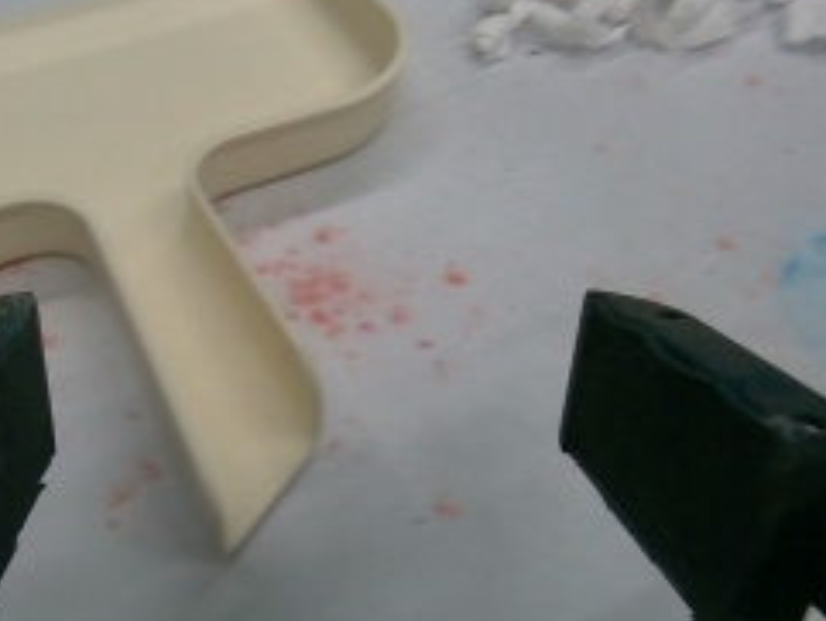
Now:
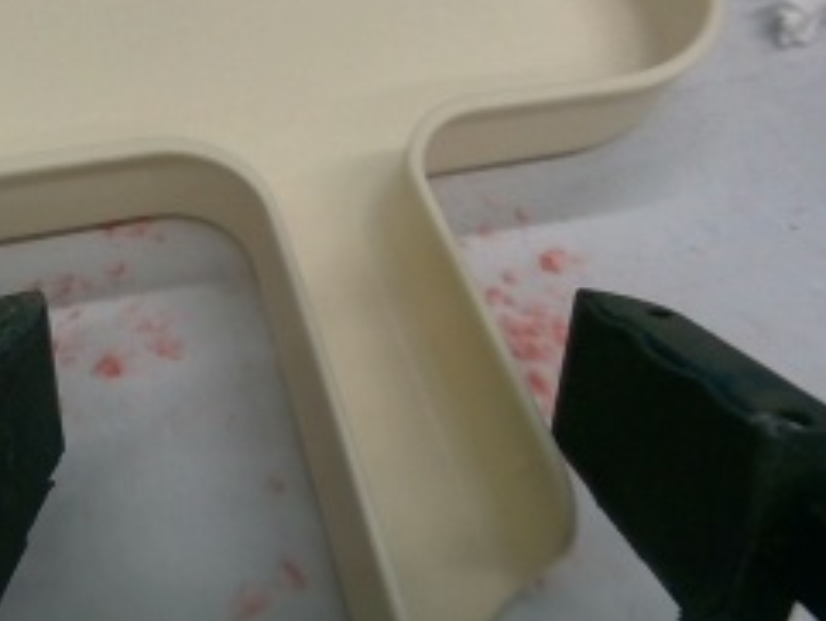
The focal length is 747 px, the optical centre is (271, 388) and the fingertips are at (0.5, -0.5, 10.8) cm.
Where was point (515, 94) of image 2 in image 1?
[264, 121]
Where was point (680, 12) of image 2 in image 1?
[388, 49]
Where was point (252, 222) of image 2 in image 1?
[90, 247]
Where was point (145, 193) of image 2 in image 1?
[14, 239]
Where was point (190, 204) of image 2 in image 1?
[49, 242]
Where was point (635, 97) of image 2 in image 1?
[360, 109]
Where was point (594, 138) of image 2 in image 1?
[344, 146]
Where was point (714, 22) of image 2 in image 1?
[404, 44]
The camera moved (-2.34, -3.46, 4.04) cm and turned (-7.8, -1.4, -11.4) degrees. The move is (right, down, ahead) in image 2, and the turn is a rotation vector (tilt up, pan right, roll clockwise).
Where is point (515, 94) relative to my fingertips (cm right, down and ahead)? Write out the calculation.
Same point in image 1: (264, 121)
Lens distortion: small
With the camera's turn undone = (264, 121) rotated by (7.8, 1.4, 11.4) degrees = (349, 6)
Shift in x = 349 − 515 = -166 px
Pixels from centre = 349 − 271 = 78 px
Depth = (focal length × move right − pixels from centre × move ahead) ÷ shift = (747 × (-2.34) − 78 × 4.04) ÷ (-166) = (-1747.98 − 315.12) ÷ (-166) = -2063.1 ÷ (-166) = 12.4 cm
Right of the camera = (x − centre x) × depth ÷ focal length = (515 − 271) × 12.4 ÷ 747 = 4.1 cm
Down from the camera = (y − centre y) × depth ÷ focal length = (94 − 388) × 12.4 ÷ 747 = -4.9 cm
From the fingertips = (right, down, depth) − fingertips = (4.1, -4.9, 12.4) − (0.5, -0.5, 10.8) = (3.6, -4.4, 1.6) cm
Is that point where the fingertips would close? no
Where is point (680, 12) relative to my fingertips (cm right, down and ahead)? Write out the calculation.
Same point in image 1: (388, 49)
Lens distortion: small
With the camera's turn undone = (388, 49) rotated by (7.8, 1.4, 11.4) degrees = (497, -49)
Shift in x = 497 − 680 = -183 px
Pixels from centre = 497 − 271 = 226 px
Depth = (focal length × move right − pixels from centre × move ahead) ÷ shift = (747 × (-2.34) − 226 × 4.04) ÷ (-183) = (-1747.98 − 913.04) ÷ (-183) = -2661.02 ÷ (-183) = 14.5 cm
Right of the camera = (x − centre x) × depth ÷ focal length = (680 − 271) × 14.5 ÷ 747 = 7.9 cm
Down from the camera = (y − centre y) × depth ÷ focal length = (12 − 388) × 14.5 ÷ 747 = -7.3 cm
From the fingertips = (right, down, depth) − fingertips = (7.9, -7.3, 14.5) − (0.5, -0.5, 10.8) = (7.4, -6.8, 3.7) cm
Is that point where the fingertips would close? no
